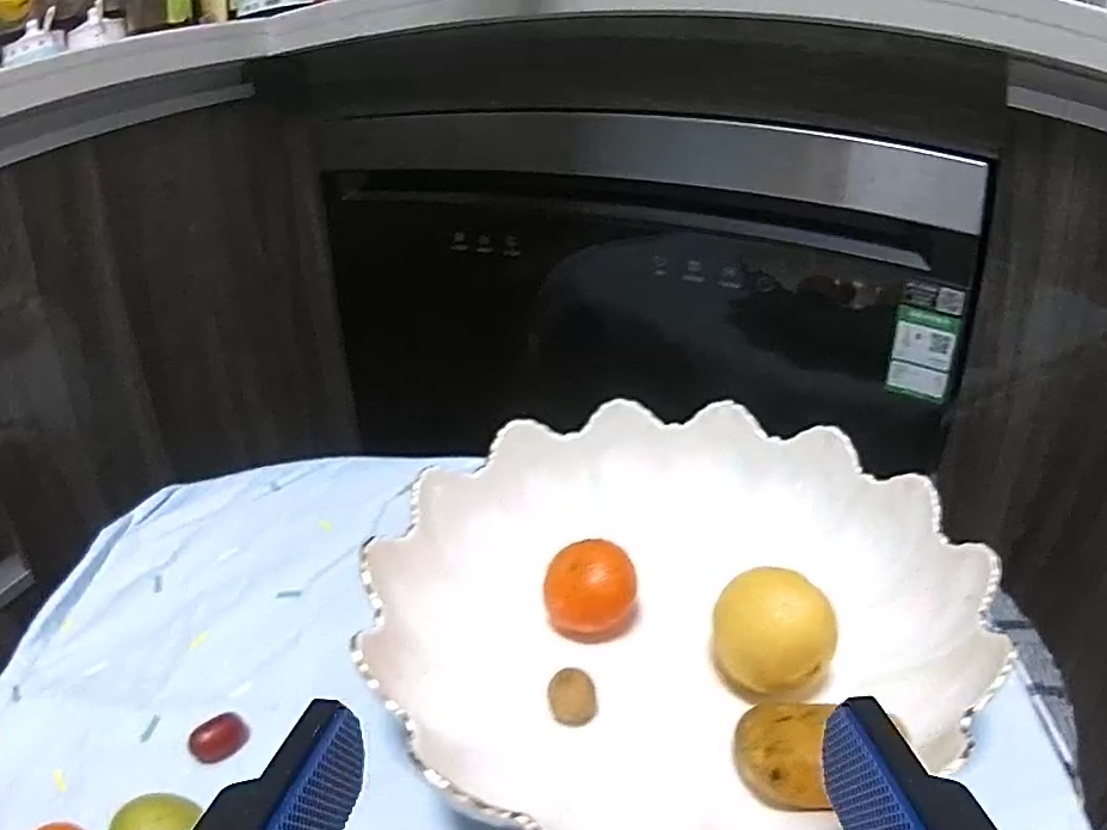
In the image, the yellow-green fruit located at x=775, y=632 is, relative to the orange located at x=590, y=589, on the right.
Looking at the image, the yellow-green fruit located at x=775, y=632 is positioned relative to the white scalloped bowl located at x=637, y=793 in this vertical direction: up.
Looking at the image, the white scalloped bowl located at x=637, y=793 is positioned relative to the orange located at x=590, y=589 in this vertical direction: down.
